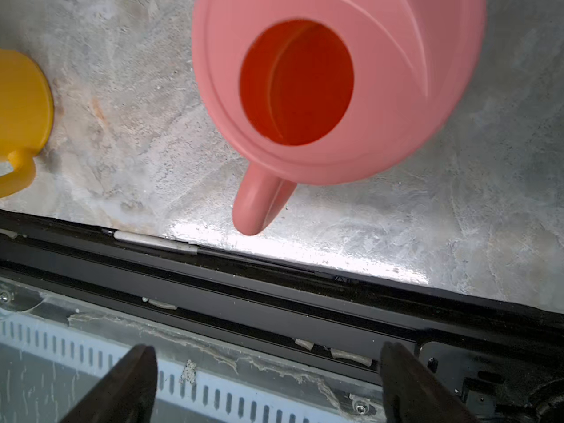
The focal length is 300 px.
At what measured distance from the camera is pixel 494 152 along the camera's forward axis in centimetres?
20.2

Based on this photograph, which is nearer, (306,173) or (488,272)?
(306,173)

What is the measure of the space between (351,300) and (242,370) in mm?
107

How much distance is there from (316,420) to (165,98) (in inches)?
10.54

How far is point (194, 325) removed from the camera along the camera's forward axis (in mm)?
258

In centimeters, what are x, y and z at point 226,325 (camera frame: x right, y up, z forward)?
(-4.8, -9.0, 25.8)

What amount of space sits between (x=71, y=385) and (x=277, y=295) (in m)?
0.23

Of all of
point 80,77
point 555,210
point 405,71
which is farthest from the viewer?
point 80,77

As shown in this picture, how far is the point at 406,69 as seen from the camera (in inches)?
3.60

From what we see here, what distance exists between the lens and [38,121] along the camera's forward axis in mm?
232

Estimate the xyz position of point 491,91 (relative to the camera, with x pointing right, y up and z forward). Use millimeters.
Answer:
(131, 71, 195)

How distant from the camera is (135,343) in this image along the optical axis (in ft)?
0.88

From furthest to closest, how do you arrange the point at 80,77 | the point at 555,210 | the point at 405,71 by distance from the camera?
1. the point at 80,77
2. the point at 555,210
3. the point at 405,71

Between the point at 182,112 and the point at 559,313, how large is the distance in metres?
0.29

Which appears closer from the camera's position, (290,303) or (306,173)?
(306,173)

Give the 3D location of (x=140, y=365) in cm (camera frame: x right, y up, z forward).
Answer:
(-4.3, -4.3, 8.9)

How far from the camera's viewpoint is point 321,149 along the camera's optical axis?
102 mm

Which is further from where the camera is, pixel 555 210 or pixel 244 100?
pixel 555 210

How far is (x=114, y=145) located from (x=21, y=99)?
0.08 m

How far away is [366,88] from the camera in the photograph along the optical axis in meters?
0.10

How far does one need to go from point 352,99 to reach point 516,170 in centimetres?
16.4

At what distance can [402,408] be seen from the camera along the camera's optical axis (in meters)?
0.09

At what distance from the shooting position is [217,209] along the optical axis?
0.24 m
